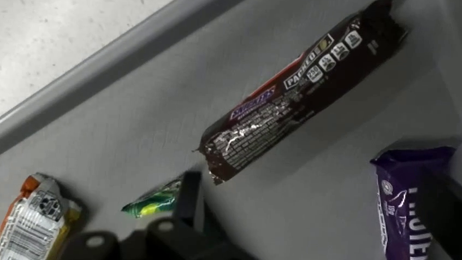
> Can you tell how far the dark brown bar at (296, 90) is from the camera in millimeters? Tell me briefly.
Around 214 mm.
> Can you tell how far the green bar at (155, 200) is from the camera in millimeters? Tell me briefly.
Around 266 mm.
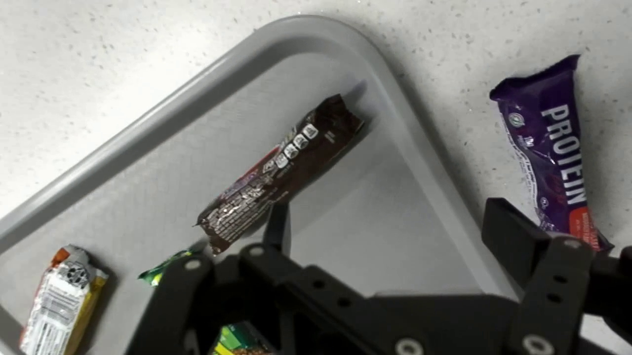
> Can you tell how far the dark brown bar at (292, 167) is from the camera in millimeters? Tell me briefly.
Around 220 mm.
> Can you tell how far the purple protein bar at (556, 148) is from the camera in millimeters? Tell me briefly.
Around 208 mm.
